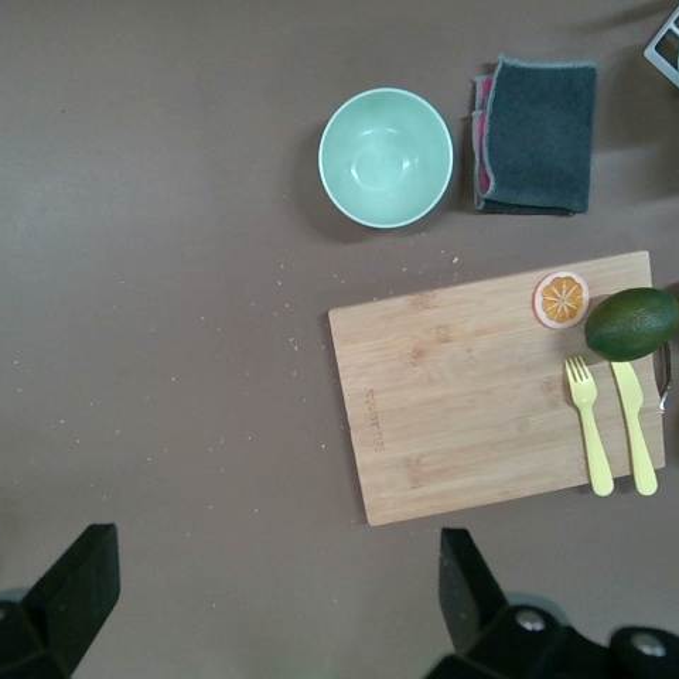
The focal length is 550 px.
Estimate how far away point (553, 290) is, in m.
0.542
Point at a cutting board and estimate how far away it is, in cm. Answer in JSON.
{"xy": [463, 416], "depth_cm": 56.6}
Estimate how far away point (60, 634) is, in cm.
11.7
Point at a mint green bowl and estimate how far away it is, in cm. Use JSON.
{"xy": [384, 154], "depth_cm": 51.8}
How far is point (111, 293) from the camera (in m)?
0.550
